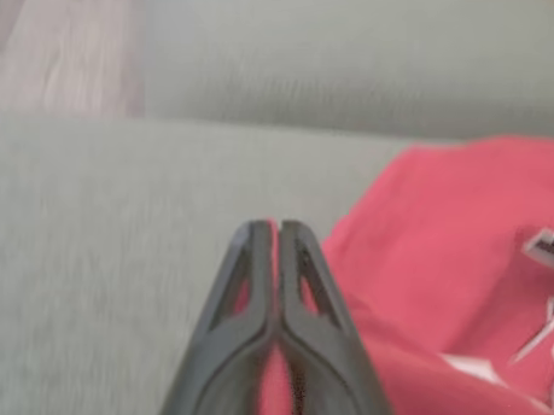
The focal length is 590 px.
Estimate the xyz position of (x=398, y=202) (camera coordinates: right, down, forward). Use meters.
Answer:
(0.051, -0.002, 0.250)

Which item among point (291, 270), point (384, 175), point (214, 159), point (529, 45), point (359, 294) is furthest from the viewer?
point (529, 45)

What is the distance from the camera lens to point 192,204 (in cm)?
26.4

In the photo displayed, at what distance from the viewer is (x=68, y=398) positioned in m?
0.177

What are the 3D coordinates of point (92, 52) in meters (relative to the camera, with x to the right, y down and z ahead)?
(-0.357, -0.300, 1.131)

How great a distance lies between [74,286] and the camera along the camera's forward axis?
0.212m

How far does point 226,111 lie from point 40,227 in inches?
10.84

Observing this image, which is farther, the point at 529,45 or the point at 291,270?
the point at 529,45

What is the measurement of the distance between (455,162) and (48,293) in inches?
7.20

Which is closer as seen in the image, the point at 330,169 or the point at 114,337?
the point at 114,337

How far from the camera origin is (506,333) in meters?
0.215

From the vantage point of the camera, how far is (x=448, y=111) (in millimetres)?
515

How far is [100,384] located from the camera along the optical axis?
183 mm

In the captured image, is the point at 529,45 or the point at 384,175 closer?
the point at 384,175

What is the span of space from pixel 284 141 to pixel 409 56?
245 mm

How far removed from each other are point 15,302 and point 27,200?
5.8 cm

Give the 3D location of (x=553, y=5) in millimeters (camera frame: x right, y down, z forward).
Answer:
(341, -250, 722)

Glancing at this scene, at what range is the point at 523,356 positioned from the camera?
19.6 centimetres

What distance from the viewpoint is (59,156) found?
10.97 inches

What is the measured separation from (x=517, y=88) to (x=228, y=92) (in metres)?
0.266

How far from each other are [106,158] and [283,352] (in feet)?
0.733

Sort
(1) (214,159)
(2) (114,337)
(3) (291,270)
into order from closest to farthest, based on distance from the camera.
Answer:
(3) (291,270), (2) (114,337), (1) (214,159)

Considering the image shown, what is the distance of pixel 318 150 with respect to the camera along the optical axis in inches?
13.06
